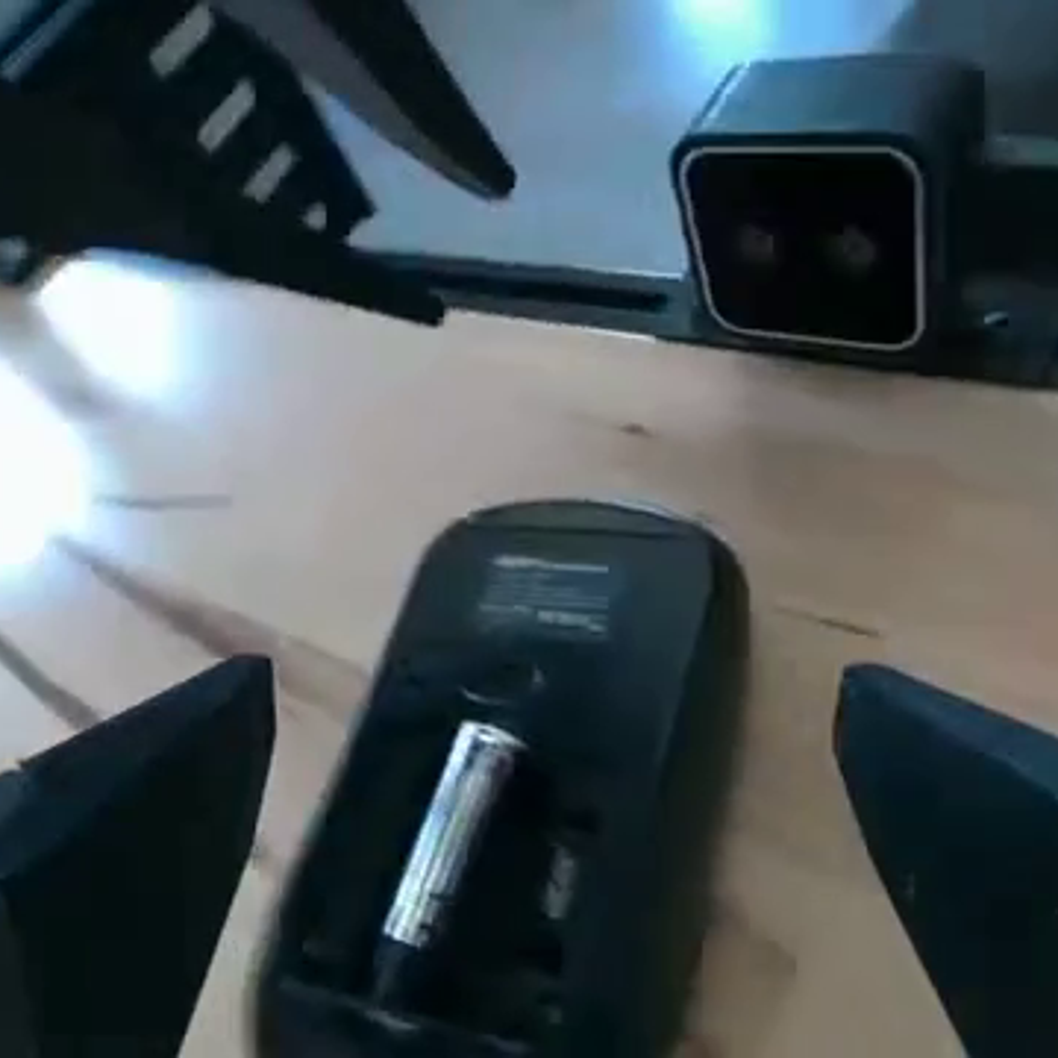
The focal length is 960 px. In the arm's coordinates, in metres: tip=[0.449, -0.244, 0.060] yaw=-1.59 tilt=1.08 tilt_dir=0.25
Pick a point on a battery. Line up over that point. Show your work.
Battery: pixel (451, 839)
Where the gripper would land: (659, 809)
Offset right in the picture ≈ -0.028 m
Offset up in the picture ≈ -0.003 m
Picture right, in the arm's axes = (cos(yaw), sin(yaw)) = (cos(-1.59), sin(-1.59)) = (-0.019, -1.000)
Picture up, in the arm's axes = (-sin(yaw), cos(yaw)) = (1.000, -0.019)
Move = offset right × picture right + offset up × picture up = -0.028 × (-0.019, -1.000) + (-0.003) × (1.000, -0.019) = (-0.002, 0.028) m
New position = tip + move = (0.449, -0.244) + (-0.002, 0.028) = (0.447, -0.216) m
Length of the move = √((-0.002)² + 0.028²) = 0.028 m
Lined up to begin with (within 0.02 m)? 0.028 ≥ 0.02, so no
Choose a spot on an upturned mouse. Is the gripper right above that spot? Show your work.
Upturned mouse: pixel (527, 771)
Where the gripper would land: (659, 809)
Offset right in the picture ≈ -0.018 m
Offset up in the picture ≈ 0.008 m
Picture right, in the arm's axes = (cos(yaw), sin(yaw)) = (cos(-1.59), sin(-1.59)) = (-0.019, -1.000)
Picture up, in the arm's axes = (-sin(yaw), cos(yaw)) = (1.000, -0.019)
Move = offset right × picture right + offset up × picture up = -0.018 × (-0.019, -1.000) + 0.008 × (1.000, -0.019) = (0.008, 0.018) m
New position = tip + move = (0.449, -0.244) + (0.008, 0.018) = (0.457, -0.226) m
Length of the move = √(0.008² + 0.018²) = 0.01970 m
Lined up (within 0.02 m)? 0.01970 < 0.02, so yes
